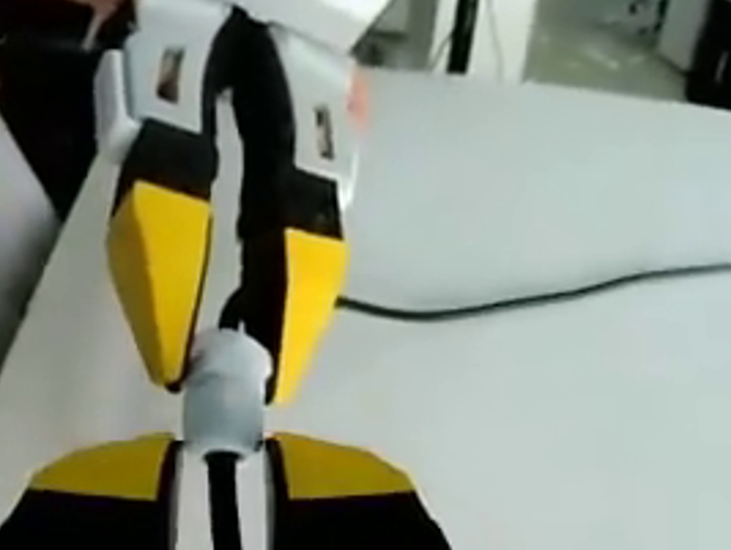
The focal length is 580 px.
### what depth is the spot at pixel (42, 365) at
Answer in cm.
26.3 centimeters

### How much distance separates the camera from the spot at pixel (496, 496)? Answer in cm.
26.2 centimeters

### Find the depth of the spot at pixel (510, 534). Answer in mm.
247 millimeters

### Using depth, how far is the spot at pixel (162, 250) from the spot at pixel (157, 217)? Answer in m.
0.008 meters

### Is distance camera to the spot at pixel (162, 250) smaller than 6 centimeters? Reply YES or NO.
NO

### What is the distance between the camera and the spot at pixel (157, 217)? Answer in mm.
134 millimeters

